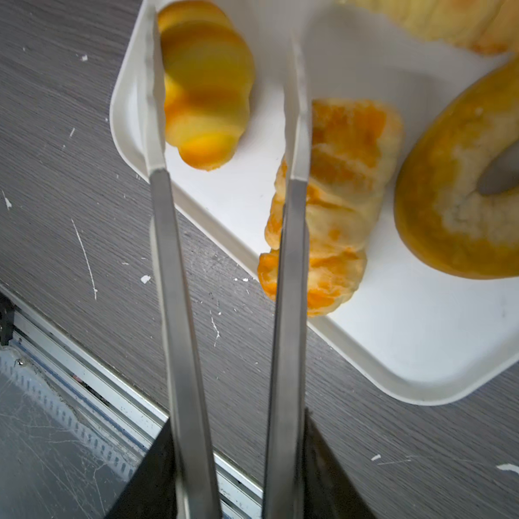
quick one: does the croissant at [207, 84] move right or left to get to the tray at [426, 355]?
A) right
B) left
A
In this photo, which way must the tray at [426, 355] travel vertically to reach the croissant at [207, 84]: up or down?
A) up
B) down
A
